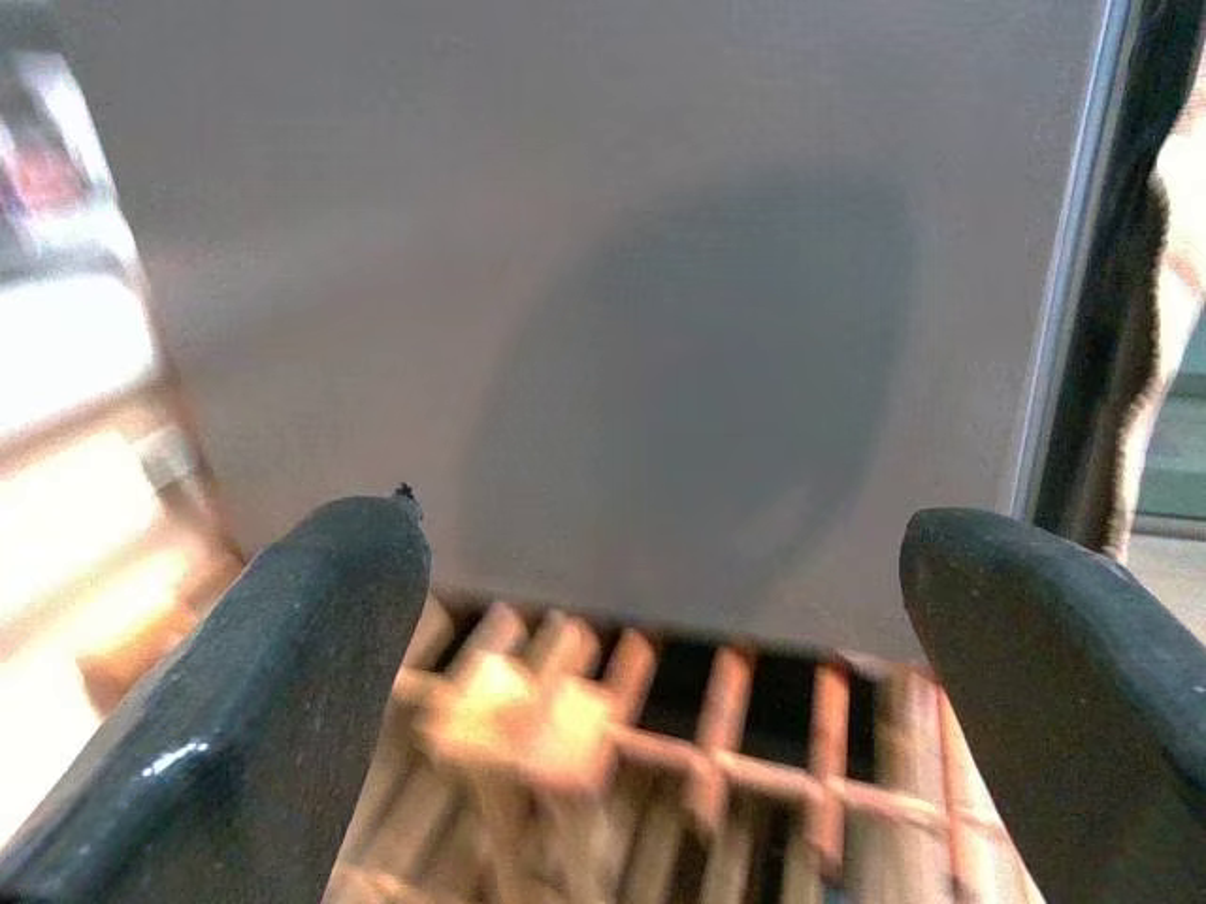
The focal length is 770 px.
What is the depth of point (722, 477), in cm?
31.4
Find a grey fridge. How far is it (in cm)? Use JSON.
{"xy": [624, 300], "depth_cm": 29.0}
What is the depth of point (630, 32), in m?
0.25
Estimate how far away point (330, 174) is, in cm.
30.2
